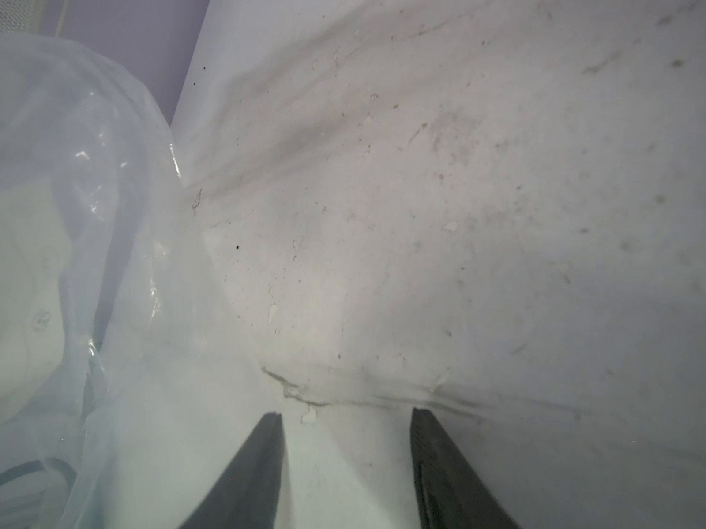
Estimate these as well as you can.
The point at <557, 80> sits 9.0 cm from the camera.
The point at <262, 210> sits 18.7 cm from the camera.
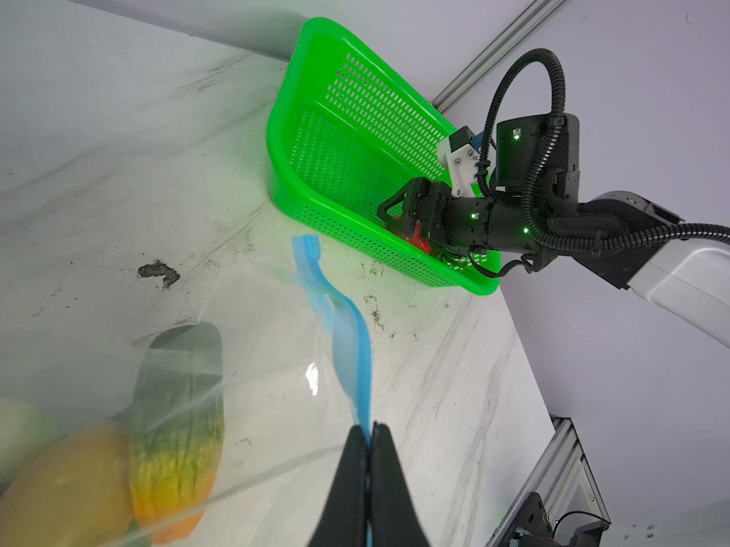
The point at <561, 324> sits 64.0 cm from the camera.
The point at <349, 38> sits 40.1 cm from the camera.
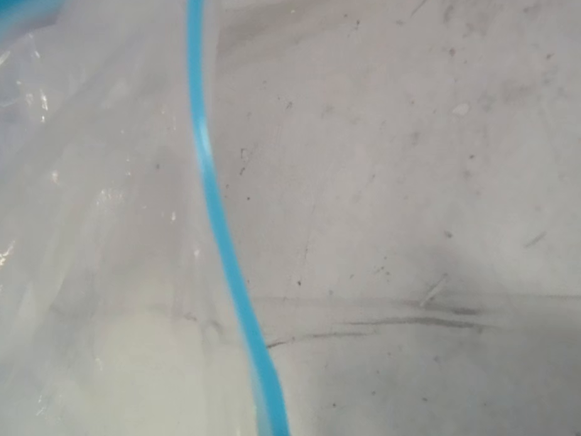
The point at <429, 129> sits 12.5 cm from the camera.
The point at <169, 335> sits 16.9 cm from the camera.
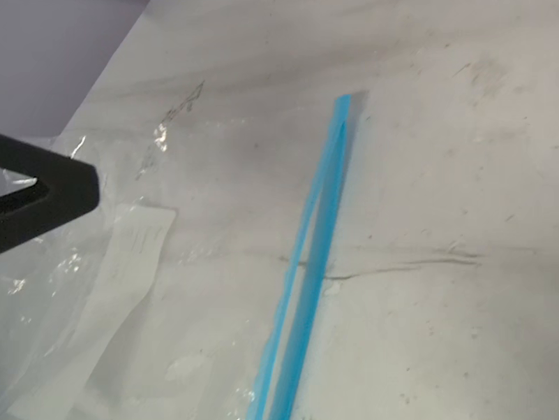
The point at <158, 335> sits 31.2 cm from the camera.
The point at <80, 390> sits 34.5 cm from the camera.
